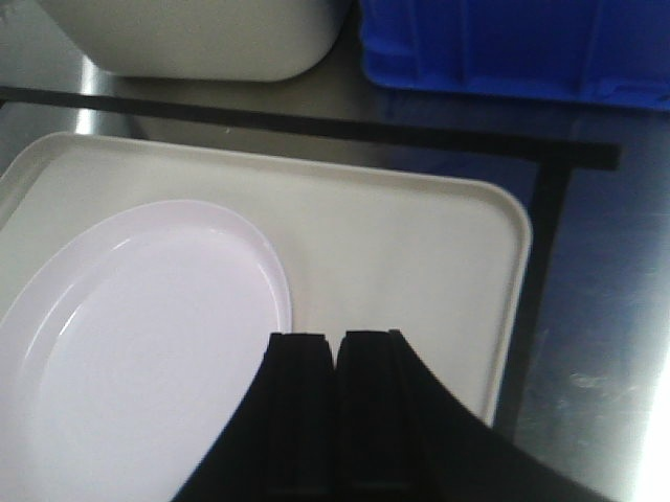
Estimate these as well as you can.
depth to the surface at 652,303 (centimeters) ... 23.2
the surface at 32,418 camera range (centimeters) ... 28.2
the surface at 68,447 depth (centimeters) ... 26.8
distance from camera to the surface at 594,309 (centimeters) ... 23.7
the surface at 190,28 z-depth (centimeters) ... 35.4
